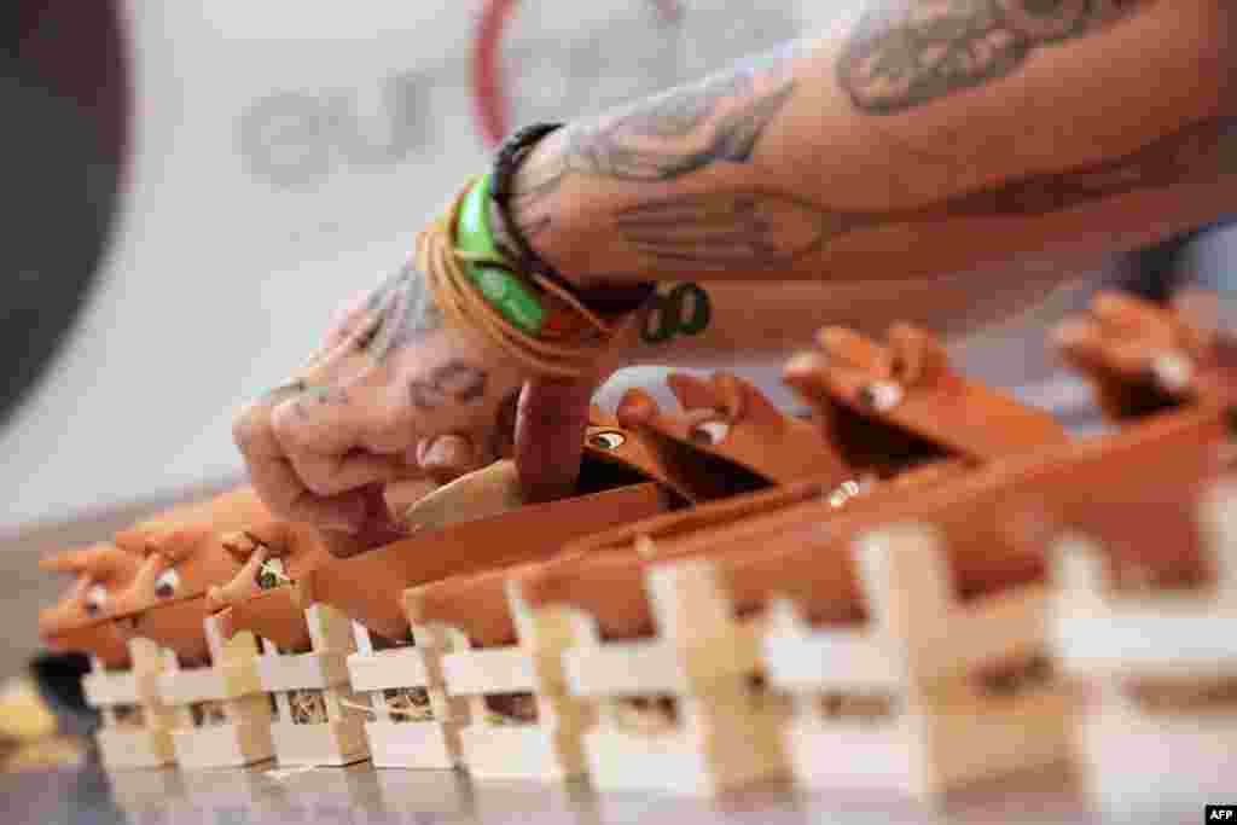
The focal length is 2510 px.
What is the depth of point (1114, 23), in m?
0.60
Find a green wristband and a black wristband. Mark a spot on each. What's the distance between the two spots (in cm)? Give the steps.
Green wristband: at (494, 263), depth ≈ 68.8 cm
Black wristband: at (524, 248), depth ≈ 68.5 cm
Difference in the image plane ≈ 1.0 cm
Depth difference = 68.8 − 68.5 = 0.3 cm
Total distance = √(difference in the image plane² + depth difference²) = √(1.0² + 0.3²) = 1.0 cm
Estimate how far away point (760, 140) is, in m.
0.66
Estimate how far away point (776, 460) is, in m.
0.65
